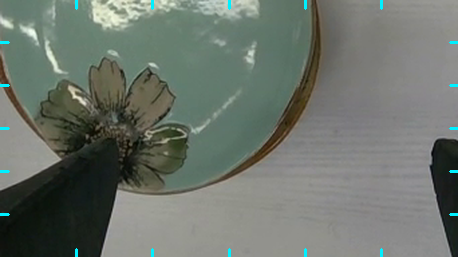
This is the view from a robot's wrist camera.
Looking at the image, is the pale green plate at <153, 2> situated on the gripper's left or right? Left.
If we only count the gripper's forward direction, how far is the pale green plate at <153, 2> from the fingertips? 13.2 cm.
